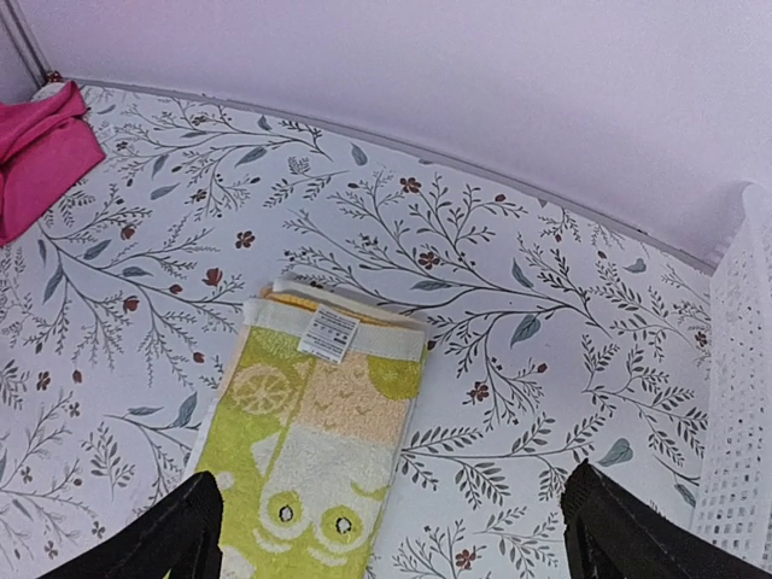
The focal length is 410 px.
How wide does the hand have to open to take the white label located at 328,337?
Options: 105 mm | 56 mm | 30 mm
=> 30 mm
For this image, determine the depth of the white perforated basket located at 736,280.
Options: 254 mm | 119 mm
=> 254 mm
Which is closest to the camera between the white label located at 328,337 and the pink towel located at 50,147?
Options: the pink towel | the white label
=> the white label
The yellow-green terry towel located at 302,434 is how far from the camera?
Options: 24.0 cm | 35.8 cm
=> 24.0 cm
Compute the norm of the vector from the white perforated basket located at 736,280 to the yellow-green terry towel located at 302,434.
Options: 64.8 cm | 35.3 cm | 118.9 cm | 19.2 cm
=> 35.3 cm
